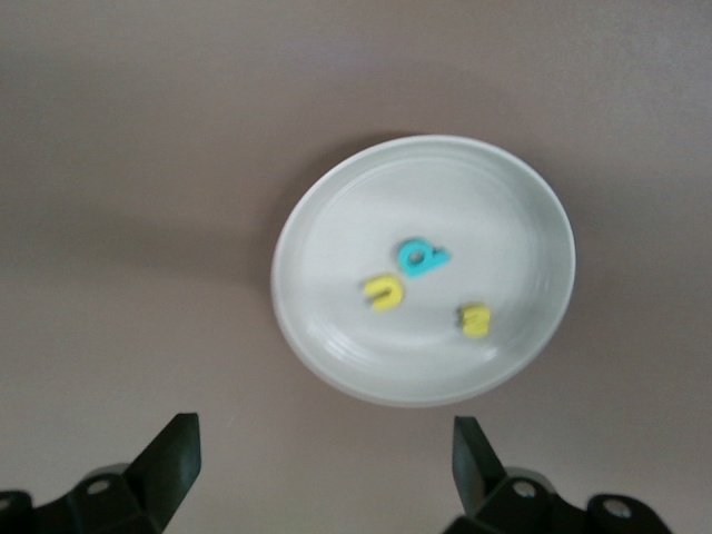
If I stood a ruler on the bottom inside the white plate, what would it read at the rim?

About 2.1 cm

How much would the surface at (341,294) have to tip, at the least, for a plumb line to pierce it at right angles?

About 5°

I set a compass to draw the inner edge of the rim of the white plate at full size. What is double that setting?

About 19.1 cm

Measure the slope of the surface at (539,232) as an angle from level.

About 34°

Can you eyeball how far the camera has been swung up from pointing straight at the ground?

About 25°

